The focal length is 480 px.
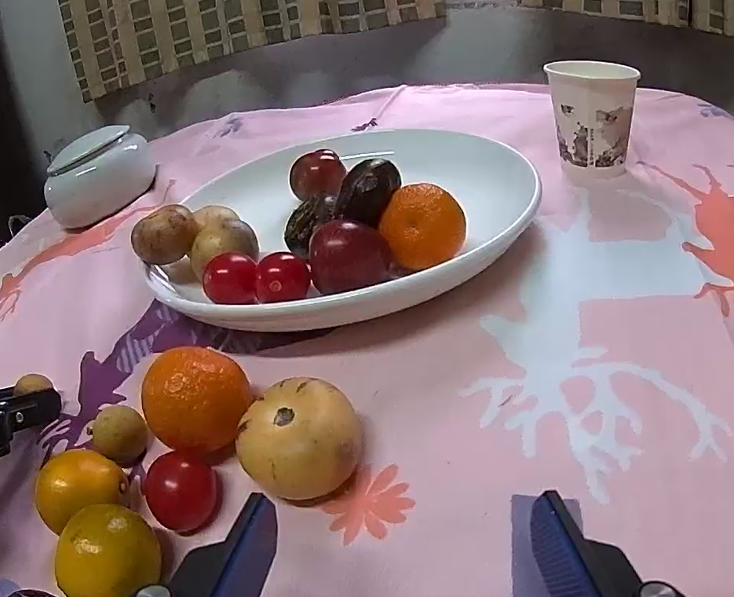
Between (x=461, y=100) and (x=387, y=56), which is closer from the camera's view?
(x=461, y=100)

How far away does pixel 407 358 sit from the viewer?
21.4 cm

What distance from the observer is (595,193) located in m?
0.308

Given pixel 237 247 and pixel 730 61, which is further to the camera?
pixel 730 61

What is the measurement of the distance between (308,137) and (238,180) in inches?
5.83

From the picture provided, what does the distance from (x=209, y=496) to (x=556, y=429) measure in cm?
13.2

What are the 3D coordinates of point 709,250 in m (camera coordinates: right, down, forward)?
(0.194, -0.036, 0.227)

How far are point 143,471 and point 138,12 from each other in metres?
1.141

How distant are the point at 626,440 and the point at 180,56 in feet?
3.963

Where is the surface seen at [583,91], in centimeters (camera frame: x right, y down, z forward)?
(14.5, -15.0, 29.1)

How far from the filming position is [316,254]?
0.754 feet

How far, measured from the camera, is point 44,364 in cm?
27.5

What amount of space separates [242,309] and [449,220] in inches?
4.24

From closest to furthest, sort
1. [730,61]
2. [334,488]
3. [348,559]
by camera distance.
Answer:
[348,559] → [334,488] → [730,61]

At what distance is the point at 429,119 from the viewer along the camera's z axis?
0.475m

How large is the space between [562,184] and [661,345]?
0.176m

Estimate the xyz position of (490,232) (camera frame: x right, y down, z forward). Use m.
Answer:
(0.070, -0.039, 0.272)

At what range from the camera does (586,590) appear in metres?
0.071

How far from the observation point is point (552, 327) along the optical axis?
0.211m

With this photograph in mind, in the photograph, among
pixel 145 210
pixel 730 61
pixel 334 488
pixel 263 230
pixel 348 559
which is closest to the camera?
pixel 348 559

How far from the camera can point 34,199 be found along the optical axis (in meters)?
1.308

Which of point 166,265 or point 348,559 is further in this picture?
point 166,265

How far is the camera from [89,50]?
0.994 metres
